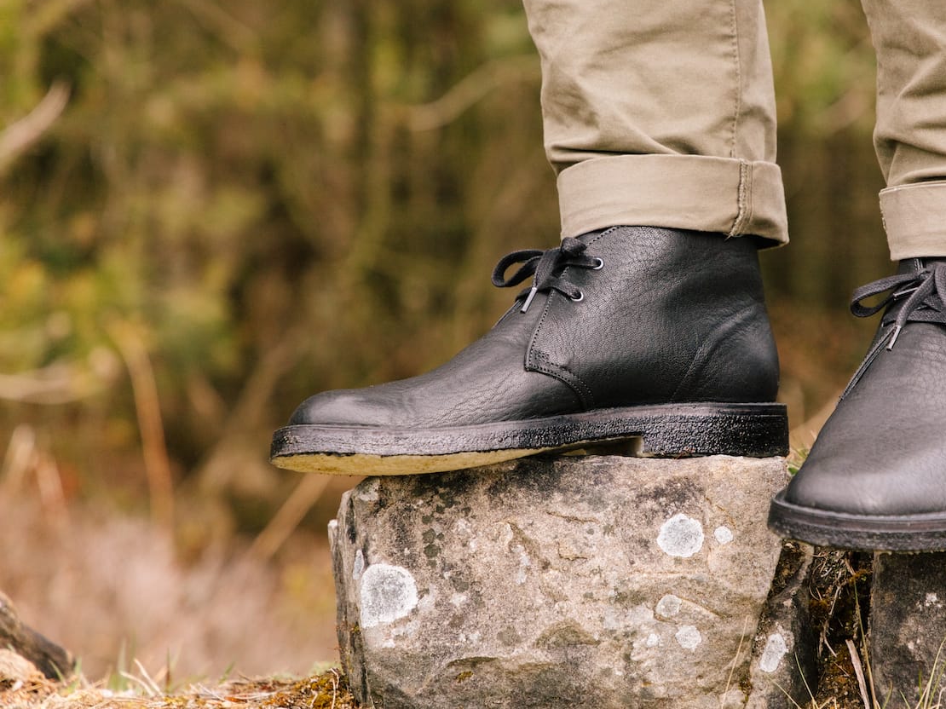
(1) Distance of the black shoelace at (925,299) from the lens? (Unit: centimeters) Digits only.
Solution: 99.0
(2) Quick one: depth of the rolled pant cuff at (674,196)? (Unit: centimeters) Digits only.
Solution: 104.7
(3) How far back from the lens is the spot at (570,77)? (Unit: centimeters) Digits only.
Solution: 105.1
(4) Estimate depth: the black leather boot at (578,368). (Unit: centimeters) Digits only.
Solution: 102.1
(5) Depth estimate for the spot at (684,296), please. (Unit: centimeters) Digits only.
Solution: 106.2
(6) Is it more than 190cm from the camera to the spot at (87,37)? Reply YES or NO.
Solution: YES.
